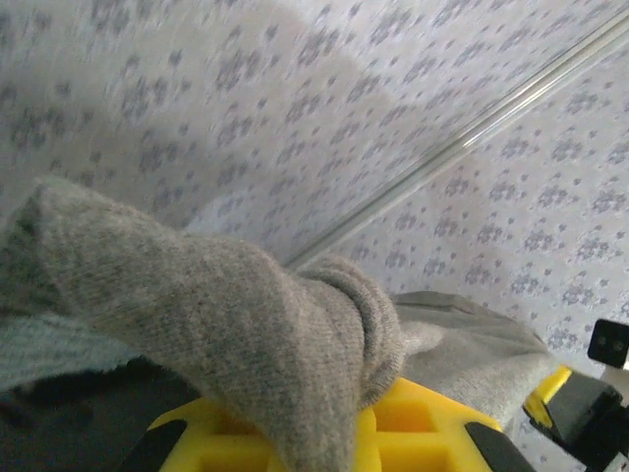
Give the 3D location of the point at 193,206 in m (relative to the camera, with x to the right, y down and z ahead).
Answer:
(-0.174, -0.042, 0.532)

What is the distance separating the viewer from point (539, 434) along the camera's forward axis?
68.4cm

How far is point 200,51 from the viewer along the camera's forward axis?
0.322 metres

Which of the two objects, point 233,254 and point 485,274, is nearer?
point 233,254

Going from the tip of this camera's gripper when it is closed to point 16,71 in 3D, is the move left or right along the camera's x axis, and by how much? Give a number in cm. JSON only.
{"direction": "left", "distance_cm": 21.1}

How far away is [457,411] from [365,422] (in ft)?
0.053

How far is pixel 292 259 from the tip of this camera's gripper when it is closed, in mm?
874

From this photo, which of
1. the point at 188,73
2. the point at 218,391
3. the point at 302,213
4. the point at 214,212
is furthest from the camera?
the point at 302,213

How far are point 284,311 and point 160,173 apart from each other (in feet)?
1.384

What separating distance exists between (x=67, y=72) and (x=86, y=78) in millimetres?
14

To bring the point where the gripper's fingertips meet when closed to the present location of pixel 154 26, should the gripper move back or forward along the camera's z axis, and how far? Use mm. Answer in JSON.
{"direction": "forward", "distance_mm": 190}

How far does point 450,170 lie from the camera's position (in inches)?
31.55

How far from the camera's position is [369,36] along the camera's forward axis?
40.7cm

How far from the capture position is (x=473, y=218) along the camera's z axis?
2.545ft

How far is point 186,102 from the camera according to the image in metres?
0.363

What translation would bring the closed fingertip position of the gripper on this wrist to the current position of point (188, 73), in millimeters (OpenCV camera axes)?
(-116, -178, 242)

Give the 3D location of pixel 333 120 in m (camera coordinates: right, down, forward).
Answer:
(0.019, -0.156, 0.518)

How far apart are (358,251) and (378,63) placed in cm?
50.6

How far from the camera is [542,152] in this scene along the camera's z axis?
72.0cm

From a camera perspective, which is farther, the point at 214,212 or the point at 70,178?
the point at 214,212

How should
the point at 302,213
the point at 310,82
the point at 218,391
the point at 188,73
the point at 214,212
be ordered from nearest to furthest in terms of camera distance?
the point at 218,391 → the point at 188,73 → the point at 310,82 → the point at 214,212 → the point at 302,213

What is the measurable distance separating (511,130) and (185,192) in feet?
2.042

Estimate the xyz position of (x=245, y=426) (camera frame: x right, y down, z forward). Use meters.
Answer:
(-0.012, 0.032, 0.064)

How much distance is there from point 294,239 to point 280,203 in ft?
0.711

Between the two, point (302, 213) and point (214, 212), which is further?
point (302, 213)

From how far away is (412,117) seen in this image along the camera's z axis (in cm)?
62.3

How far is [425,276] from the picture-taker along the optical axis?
82.2 cm
